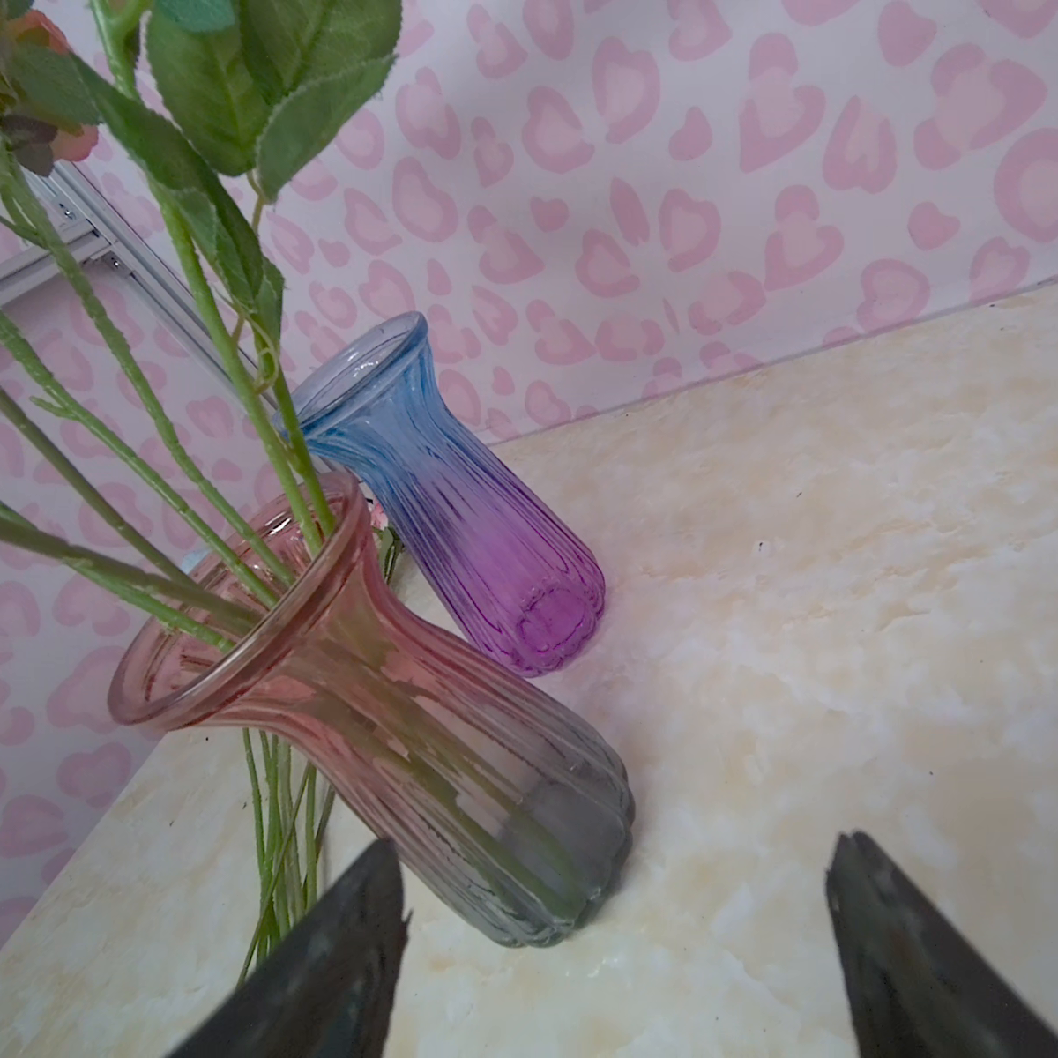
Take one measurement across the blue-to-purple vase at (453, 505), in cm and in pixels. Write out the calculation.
True span ≈ 23.5 cm
Edges: (343, 350), (565, 663)
Span in pixels = sqrt((565 - 343)^2 + (663 - 350)^2) = 384 px
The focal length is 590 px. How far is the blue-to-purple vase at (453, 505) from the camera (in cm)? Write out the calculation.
Distance from the camera = focal length * true span / span in pixels = 590 * 23.5 / 384 = 36.1 cm
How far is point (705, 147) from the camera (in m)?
0.477
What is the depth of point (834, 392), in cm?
47.4
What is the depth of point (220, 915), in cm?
41.6
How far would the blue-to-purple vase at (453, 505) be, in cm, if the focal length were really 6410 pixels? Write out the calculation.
Distance from the camera = focal length * true span / span in pixels = 6410 * 23.5 / 384 = 392.3 cm
